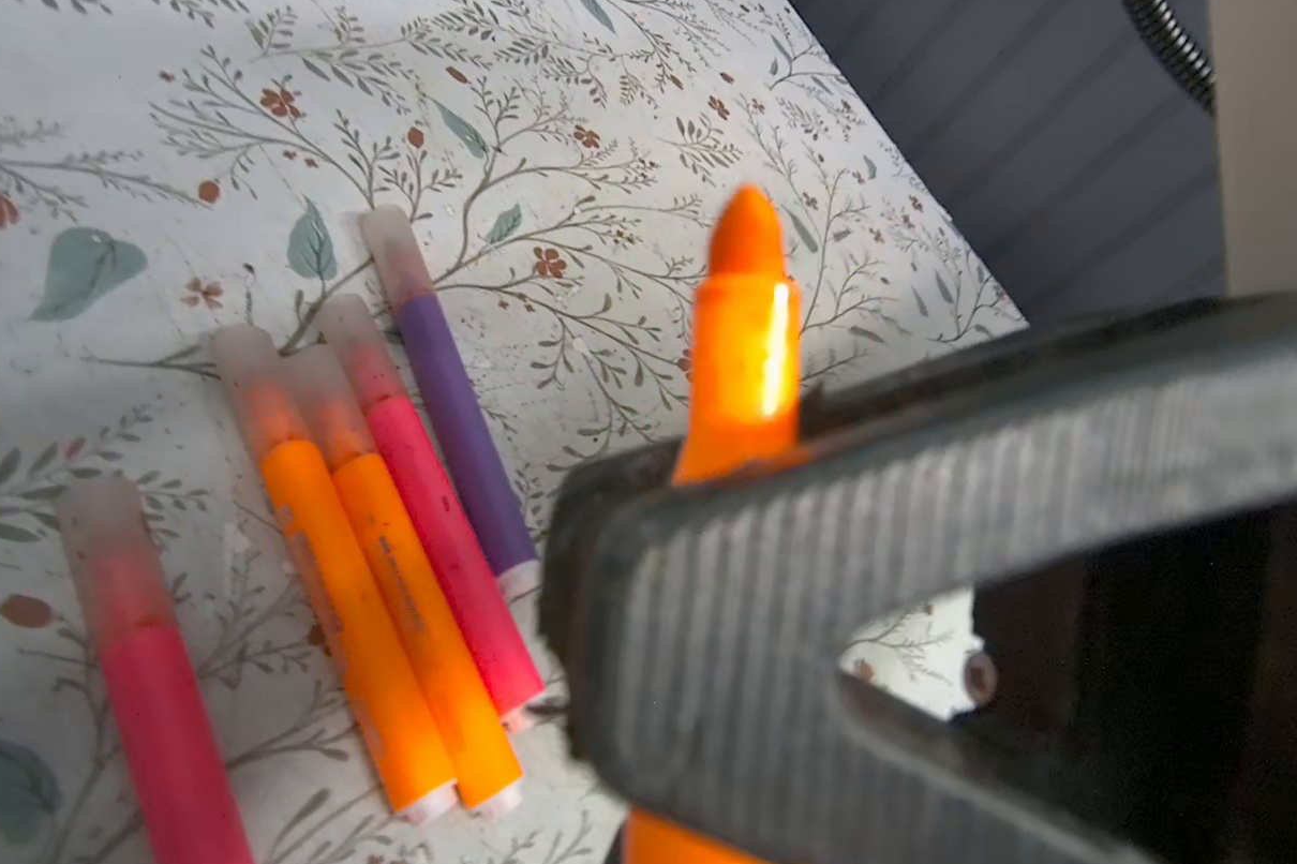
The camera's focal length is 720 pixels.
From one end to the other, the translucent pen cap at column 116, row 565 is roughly 3.6 cm.
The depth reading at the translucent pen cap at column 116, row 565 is 15.8 cm.
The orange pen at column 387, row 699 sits 17.9 cm from the camera.
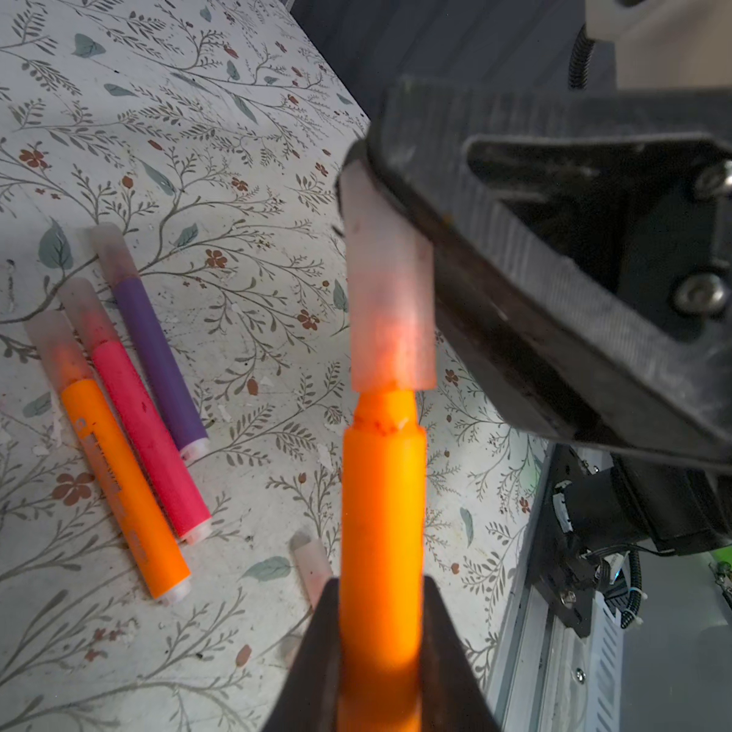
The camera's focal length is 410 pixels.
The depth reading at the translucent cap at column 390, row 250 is 6.8 cm.
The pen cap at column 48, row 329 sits 18.6 cm from the camera.
